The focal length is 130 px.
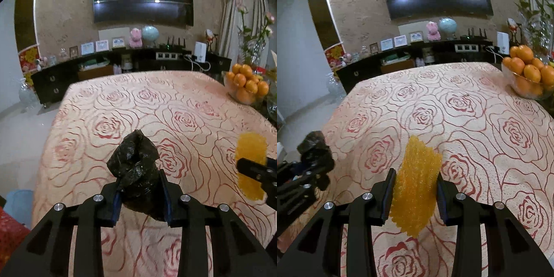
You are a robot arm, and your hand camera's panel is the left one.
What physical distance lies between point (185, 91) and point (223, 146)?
0.244 metres

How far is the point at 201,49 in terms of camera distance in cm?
108.2

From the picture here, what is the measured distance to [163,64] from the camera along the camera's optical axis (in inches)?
45.89

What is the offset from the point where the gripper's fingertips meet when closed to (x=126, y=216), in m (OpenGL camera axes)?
(-0.017, -0.060, -0.016)

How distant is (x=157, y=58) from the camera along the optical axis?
1135mm

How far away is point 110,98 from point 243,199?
0.394 meters

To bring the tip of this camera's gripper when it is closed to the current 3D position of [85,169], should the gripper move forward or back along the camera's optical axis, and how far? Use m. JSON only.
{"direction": "forward", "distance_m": 0.068}

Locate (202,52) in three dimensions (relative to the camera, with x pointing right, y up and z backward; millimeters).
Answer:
(696, 963, -1106)

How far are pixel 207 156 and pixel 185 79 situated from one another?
0.414 meters

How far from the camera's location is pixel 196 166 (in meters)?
0.195

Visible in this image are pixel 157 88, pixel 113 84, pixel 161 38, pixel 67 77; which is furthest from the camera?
pixel 161 38

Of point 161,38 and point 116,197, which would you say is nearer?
point 116,197

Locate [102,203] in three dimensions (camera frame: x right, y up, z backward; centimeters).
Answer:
(-2.2, -3.9, -7.0)

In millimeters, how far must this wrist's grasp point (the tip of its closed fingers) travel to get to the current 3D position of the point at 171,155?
101

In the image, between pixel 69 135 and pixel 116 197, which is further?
pixel 69 135

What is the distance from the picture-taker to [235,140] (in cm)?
23.2

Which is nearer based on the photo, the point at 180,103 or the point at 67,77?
the point at 180,103

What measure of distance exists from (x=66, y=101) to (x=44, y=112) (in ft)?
3.669

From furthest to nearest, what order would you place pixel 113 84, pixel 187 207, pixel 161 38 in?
pixel 161 38
pixel 113 84
pixel 187 207

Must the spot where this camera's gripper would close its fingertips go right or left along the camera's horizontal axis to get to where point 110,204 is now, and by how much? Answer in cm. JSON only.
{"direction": "left", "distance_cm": 1.8}

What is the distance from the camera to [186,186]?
0.564ft

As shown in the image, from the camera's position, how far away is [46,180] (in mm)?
177

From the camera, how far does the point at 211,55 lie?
48.39 inches

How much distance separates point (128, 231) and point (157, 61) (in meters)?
1.346

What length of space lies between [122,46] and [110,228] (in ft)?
4.485

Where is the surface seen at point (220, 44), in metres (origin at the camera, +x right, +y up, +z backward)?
(1.201, 1.401, -1.282)

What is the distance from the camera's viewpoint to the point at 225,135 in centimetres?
24.5
